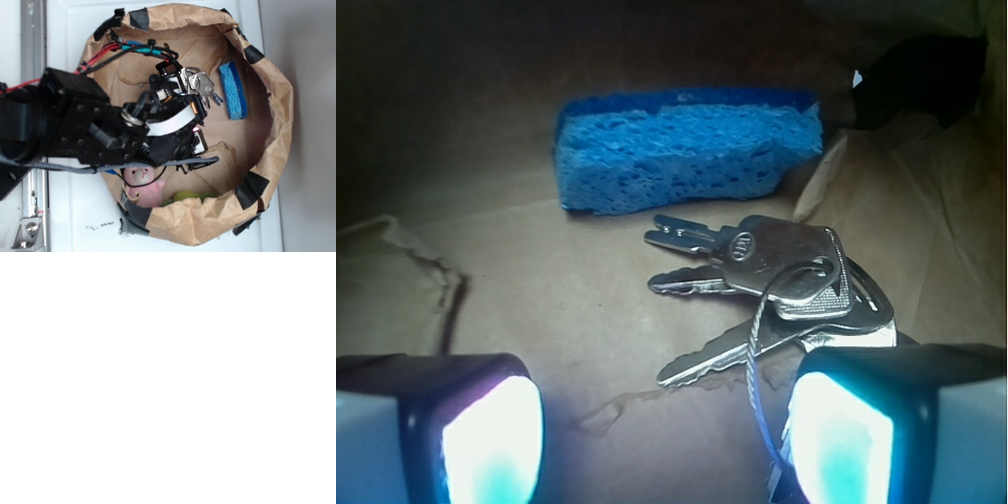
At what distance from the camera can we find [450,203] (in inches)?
3.86

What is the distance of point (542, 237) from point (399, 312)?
41mm

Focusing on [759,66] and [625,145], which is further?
[759,66]

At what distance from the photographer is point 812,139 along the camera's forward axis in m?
0.089

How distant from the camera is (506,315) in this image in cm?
8.8

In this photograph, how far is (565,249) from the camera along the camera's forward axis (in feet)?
0.322

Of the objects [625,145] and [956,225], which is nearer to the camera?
[625,145]

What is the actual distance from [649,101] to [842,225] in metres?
0.070

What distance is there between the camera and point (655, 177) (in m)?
0.091

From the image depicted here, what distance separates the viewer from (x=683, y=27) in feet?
0.325

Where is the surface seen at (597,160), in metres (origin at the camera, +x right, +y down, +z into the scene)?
(-0.014, -0.023, 0.083)

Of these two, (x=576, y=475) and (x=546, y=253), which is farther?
(x=546, y=253)

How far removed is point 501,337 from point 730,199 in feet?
0.250

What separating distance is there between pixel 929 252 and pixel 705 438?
90mm

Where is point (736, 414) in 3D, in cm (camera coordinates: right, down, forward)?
(1.9, 3.8, 8.2)

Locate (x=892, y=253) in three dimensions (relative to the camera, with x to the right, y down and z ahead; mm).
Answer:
(74, -1, 104)

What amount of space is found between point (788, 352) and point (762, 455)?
0.085 feet

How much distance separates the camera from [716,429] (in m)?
0.080

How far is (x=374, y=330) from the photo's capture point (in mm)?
80

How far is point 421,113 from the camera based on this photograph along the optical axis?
9.0cm
